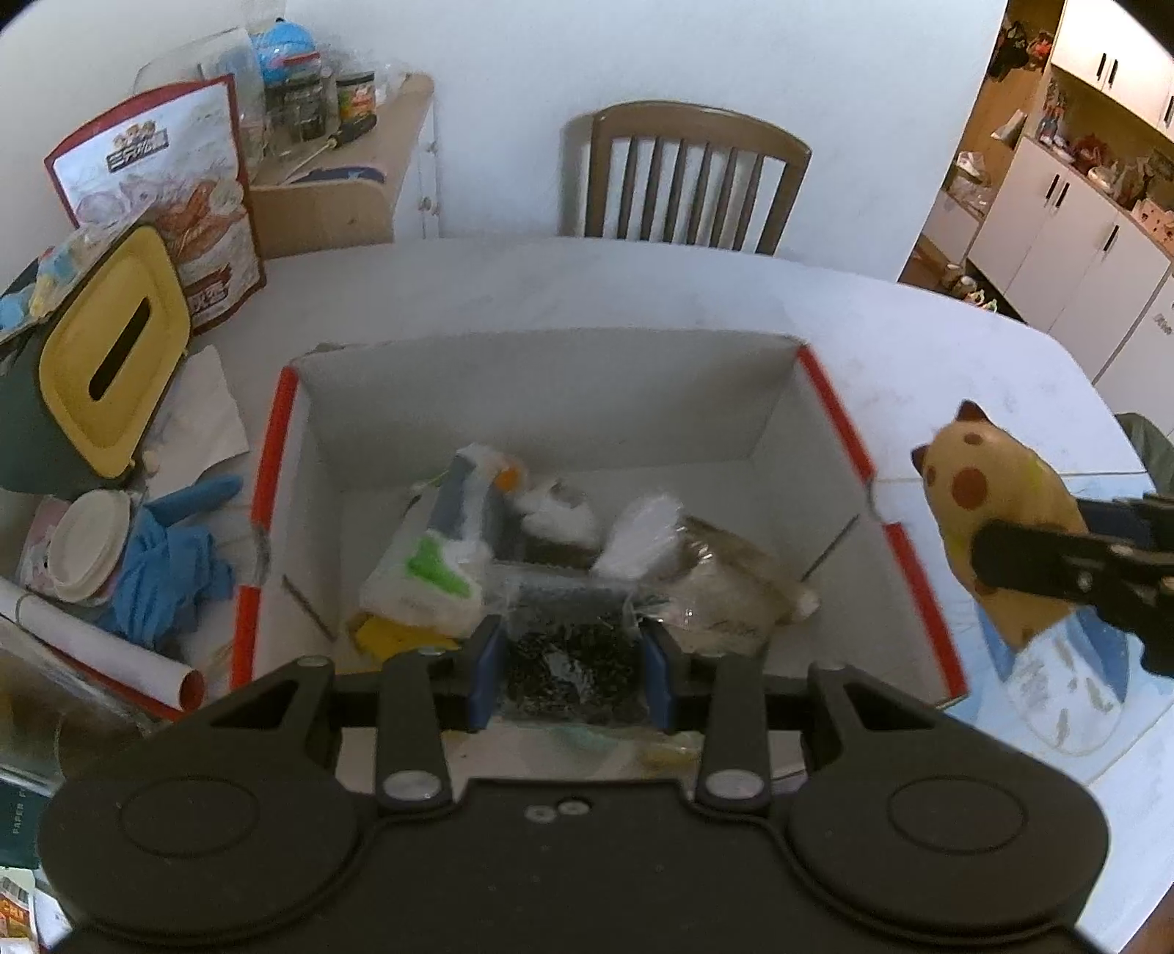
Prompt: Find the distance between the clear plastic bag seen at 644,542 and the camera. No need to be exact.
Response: 28 cm

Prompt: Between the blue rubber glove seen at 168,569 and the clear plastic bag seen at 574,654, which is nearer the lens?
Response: the clear plastic bag

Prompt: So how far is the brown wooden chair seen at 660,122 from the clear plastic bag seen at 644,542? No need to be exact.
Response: 92 cm

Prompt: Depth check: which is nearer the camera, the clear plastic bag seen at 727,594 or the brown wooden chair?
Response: the clear plastic bag

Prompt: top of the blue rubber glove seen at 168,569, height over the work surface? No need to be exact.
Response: 3 cm

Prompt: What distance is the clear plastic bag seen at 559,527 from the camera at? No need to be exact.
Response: 29 cm

